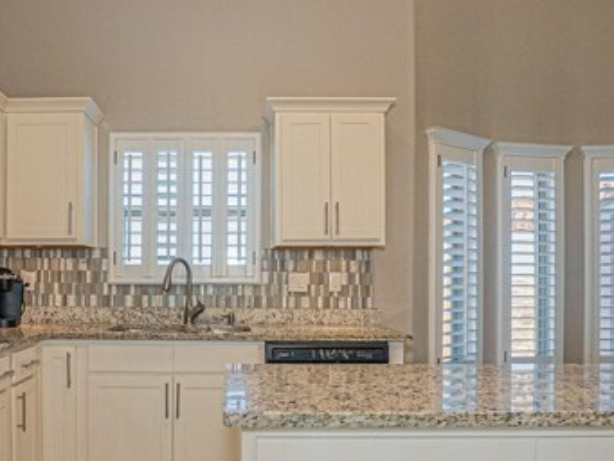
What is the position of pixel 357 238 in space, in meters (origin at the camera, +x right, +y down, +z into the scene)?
(0.28, 0.05, 3.65)

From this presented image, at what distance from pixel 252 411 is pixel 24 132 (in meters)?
2.86

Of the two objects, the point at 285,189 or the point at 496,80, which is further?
the point at 496,80

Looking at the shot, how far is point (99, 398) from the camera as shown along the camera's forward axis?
3179 millimetres

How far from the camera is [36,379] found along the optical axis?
9.99ft

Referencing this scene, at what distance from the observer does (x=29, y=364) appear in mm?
2938

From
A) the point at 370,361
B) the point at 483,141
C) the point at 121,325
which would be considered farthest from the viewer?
the point at 483,141

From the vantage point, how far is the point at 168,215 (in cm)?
391

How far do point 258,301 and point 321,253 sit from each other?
19.8 inches

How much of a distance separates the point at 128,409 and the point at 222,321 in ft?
2.87

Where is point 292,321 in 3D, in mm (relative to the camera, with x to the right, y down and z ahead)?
(-97, 579, 3929)

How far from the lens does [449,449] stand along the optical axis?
140cm

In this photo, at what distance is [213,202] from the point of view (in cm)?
394

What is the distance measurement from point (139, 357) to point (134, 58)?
1.94 metres

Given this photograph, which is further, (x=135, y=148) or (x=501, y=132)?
(x=501, y=132)

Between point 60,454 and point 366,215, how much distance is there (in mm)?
2153

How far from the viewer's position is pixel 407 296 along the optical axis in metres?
4.02

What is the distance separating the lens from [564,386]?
1738 mm

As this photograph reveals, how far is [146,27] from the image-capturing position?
4026 millimetres

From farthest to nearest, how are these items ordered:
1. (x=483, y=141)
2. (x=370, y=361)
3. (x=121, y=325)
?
(x=483, y=141)
(x=121, y=325)
(x=370, y=361)

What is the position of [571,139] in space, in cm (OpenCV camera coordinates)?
(198, -67, 507)

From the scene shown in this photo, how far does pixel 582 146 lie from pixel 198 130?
2956 mm
